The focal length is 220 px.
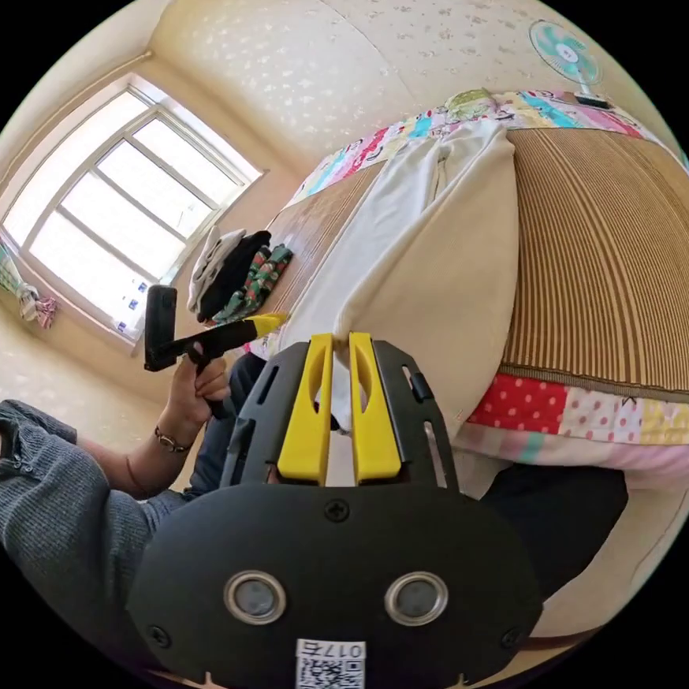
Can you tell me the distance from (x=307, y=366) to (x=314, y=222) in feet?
2.653

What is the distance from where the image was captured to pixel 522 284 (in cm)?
21.9

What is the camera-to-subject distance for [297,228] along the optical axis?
2.725 ft

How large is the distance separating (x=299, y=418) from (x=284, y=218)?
4.129 ft

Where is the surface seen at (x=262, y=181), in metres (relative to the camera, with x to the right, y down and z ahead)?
(-0.674, -1.367, 1.473)

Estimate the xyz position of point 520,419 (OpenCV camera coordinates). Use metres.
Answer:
(0.177, 0.075, 0.173)

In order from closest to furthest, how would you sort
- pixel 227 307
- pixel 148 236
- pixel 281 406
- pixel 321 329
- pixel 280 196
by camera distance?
pixel 281 406 → pixel 321 329 → pixel 227 307 → pixel 148 236 → pixel 280 196

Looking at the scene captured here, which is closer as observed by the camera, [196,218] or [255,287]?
[255,287]

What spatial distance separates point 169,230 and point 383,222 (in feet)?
5.658

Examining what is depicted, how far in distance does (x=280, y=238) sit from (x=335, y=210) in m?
0.342

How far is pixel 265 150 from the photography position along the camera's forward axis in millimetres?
1389

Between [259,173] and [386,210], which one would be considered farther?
[259,173]

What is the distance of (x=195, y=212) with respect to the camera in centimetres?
133.7

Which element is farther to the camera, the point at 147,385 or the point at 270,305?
the point at 147,385

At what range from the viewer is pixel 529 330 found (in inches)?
7.63

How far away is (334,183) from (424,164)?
22.16 inches

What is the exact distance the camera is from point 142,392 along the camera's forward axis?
1176 millimetres

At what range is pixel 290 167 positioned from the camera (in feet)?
5.096

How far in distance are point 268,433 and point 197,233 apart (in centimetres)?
194.6

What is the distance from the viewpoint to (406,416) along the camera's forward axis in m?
0.075

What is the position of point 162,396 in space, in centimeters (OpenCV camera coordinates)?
(-137.9, 40.1, 129.8)

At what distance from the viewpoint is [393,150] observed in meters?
0.712

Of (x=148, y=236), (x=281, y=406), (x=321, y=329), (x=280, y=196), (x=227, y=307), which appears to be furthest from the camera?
(x=280, y=196)
